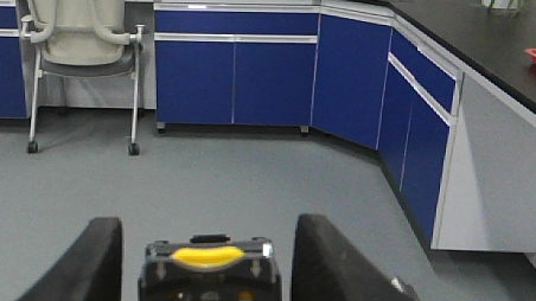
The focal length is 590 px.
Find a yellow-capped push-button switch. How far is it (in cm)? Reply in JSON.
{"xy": [204, 257], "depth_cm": 11.4}
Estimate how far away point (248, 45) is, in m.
2.830
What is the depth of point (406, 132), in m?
2.236
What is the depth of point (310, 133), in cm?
304.6
